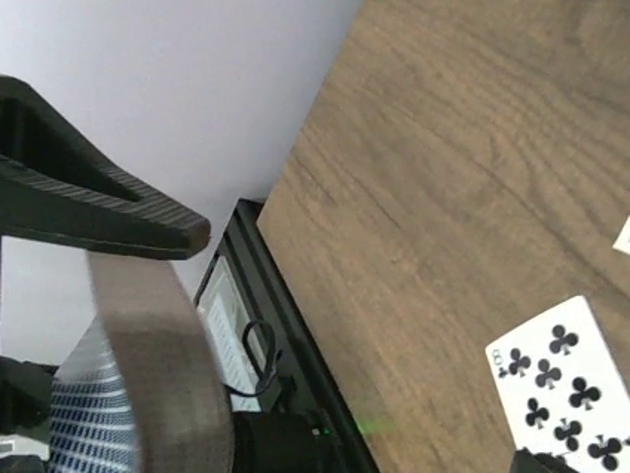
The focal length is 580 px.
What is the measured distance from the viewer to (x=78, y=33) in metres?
0.49

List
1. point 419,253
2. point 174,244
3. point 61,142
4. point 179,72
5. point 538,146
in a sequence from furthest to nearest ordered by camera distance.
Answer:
point 179,72 → point 419,253 → point 538,146 → point 61,142 → point 174,244

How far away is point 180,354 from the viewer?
87mm

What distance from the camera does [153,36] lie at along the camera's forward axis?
51.2cm

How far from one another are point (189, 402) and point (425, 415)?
28.2cm

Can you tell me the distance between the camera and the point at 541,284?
29.8 cm

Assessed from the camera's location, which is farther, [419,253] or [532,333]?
[419,253]

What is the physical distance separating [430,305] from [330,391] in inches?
4.43

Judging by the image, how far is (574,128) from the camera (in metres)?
0.30

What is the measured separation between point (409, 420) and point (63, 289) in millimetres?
445

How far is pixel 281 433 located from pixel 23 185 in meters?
0.32

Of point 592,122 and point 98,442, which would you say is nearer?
point 98,442

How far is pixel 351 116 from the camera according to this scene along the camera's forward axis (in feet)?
1.57

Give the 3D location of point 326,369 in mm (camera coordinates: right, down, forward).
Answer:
(8, 102, 442)

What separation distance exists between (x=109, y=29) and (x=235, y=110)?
140 millimetres

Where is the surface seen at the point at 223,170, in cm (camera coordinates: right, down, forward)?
(-9.7, -6.9, 61.2)

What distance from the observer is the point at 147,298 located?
0.299ft

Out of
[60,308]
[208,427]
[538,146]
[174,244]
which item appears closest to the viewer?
[208,427]

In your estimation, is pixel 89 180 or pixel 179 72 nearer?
pixel 89 180

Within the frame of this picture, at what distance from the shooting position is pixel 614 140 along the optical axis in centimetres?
28.2

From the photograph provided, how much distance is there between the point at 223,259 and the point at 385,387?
312 mm

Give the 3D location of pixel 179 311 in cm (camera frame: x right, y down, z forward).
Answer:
(-2.1, 1.2, 8.9)

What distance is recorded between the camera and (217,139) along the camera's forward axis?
1.936 feet
